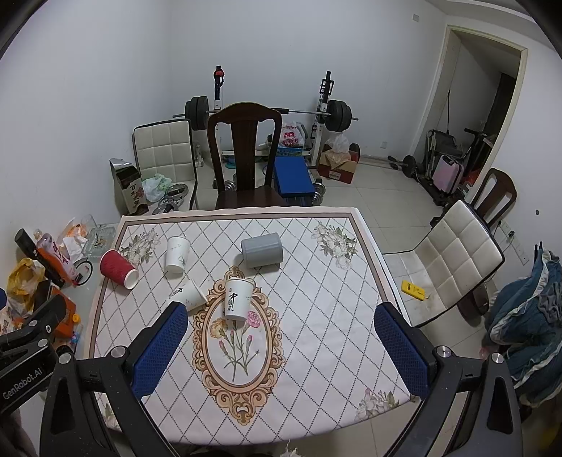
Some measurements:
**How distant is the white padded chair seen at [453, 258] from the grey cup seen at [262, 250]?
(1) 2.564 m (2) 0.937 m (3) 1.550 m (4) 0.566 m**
(2)

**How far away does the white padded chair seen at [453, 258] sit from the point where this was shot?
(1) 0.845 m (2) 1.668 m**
(1)

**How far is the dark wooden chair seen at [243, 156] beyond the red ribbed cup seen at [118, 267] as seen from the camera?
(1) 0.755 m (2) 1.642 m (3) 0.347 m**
(1)

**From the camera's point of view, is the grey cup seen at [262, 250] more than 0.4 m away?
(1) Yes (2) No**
(1)

